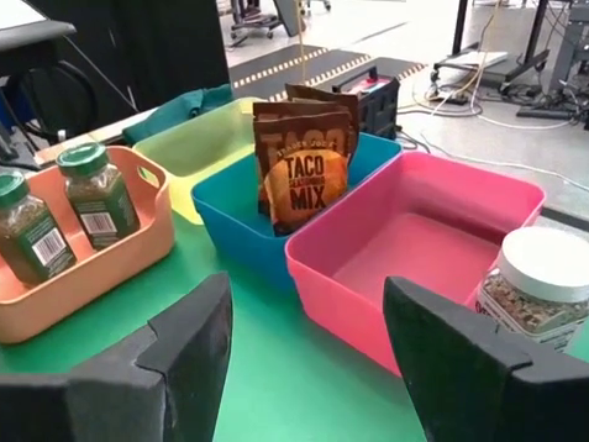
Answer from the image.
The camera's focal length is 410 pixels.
Taking leftward in the camera view as positive, is the sideways position of the white-lidded jar near column 541, row 283 minus that of the gripper negative or positive? negative
To reach the white-lidded jar near column 541, row 283 starting at the dark green jar near column 96, row 190, which would be the wrong way to move in the image, right or left? left
Which image direction, right or left, takes a centred tool away from the pink tray near column 417, row 227? left
